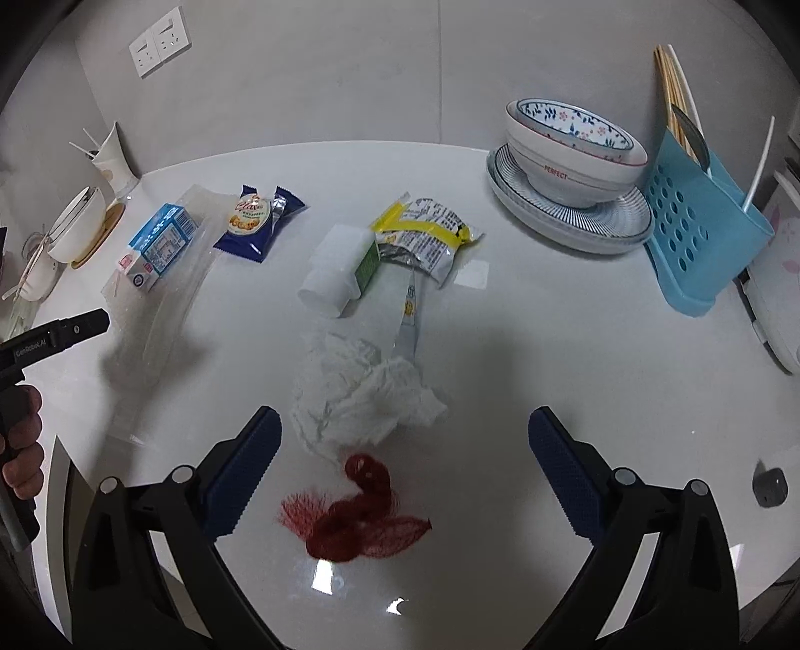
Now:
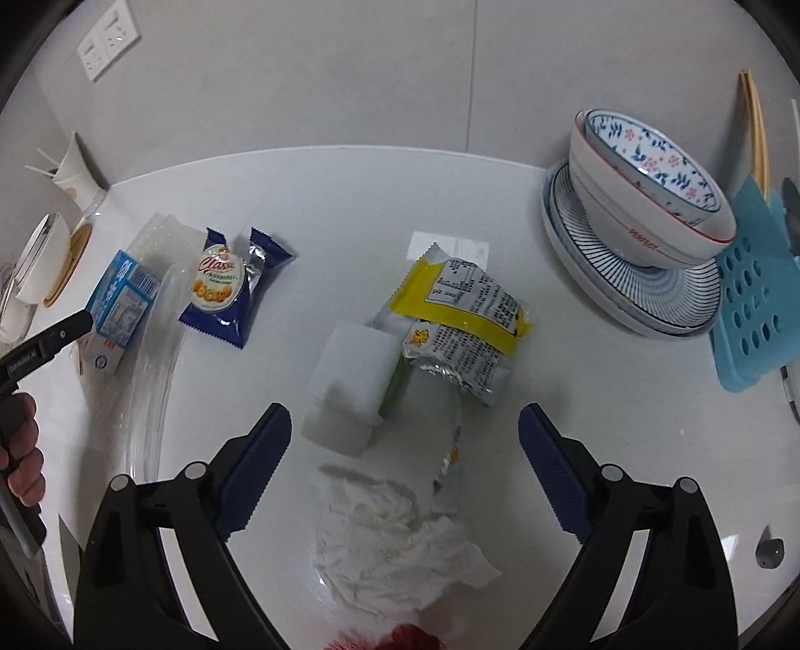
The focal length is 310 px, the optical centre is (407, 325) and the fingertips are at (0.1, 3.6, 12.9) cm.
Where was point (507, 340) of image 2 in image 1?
[451, 237]
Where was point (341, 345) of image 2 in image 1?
[334, 235]
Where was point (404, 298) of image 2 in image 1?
[382, 223]
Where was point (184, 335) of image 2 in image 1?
[215, 258]
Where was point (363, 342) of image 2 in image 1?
[349, 232]
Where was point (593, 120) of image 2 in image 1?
[527, 106]
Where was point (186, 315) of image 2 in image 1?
[220, 242]
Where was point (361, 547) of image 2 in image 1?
[330, 382]
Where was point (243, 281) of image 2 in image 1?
[268, 216]
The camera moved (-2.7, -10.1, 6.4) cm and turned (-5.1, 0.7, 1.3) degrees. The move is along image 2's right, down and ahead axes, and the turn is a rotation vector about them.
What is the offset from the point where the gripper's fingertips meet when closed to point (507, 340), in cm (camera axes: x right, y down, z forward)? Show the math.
In image 1: (451, 237)
Lens distortion: small
With the camera's turn undone = (451, 237) rotated by (5.1, -0.7, -1.3) degrees = (446, 206)
Shift in y = 206 − 340 = -134 px
Pixels from centre = 206 − 325 = -119 px
Depth = (focal length × move down − pixels from centre × move ahead) ÷ shift = (310 × (-10.1) − (-119) × 6.4) ÷ (-134) = (-3131 − (-761.6)) ÷ (-134) = -2369.4 ÷ (-134) = 17.7 cm
Right of the camera ≈ 6.0 cm
Down from the camera ≈ 0.9 cm
Offset = (right, down, depth) − fingertips = (6.0, 0.9, 17.7) − (0.1, 3.6, 12.9) = (5.9, -2.7, 4.8) cm
If I closed now, would that point be between the fingertips? no
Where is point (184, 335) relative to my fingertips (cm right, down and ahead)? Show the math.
In image 1: (215, 258)
Lens distortion: too large to triangulate
Depth by eye ≈ 21.4 cm
Right of the camera ≈ -19.0 cm
Down from the camera ≈ 0.9 cm
Offset = (right, down, depth) − fingertips = (-19.0, 0.9, 21.4) − (0.1, 3.6, 12.9) = (-19.1, -2.7, 8.5) cm
If I closed now, would that point be between the fingertips? no
